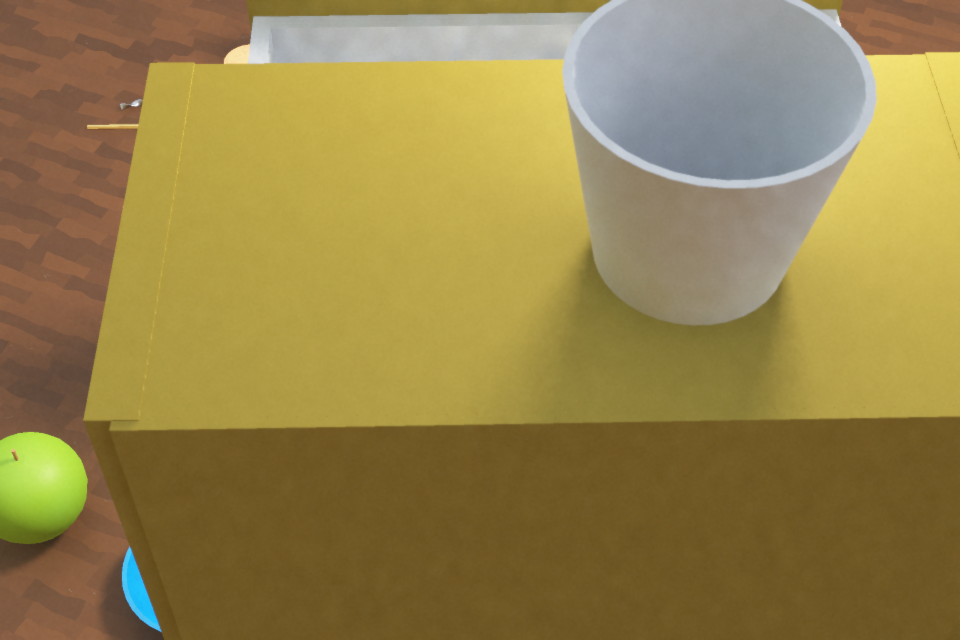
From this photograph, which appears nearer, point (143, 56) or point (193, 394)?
point (193, 394)

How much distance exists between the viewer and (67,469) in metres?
0.931

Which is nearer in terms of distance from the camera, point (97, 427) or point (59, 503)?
point (97, 427)

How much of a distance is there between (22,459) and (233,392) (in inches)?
20.91

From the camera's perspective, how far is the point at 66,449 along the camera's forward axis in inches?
37.12

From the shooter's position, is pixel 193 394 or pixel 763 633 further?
pixel 763 633

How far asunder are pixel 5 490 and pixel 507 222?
0.546 m

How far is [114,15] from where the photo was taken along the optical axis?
1307mm

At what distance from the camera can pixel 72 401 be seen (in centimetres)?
103.4

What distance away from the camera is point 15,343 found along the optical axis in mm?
1067

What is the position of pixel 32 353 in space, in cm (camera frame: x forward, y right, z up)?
(106.1, -33.1, -2.5)

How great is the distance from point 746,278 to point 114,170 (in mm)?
845

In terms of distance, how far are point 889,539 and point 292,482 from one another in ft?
0.673

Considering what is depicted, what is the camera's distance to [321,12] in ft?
2.044

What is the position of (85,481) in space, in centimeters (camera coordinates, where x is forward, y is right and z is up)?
(95.0, -26.1, -10.7)

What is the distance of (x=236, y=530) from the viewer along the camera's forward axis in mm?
479

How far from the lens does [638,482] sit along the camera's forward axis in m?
0.461
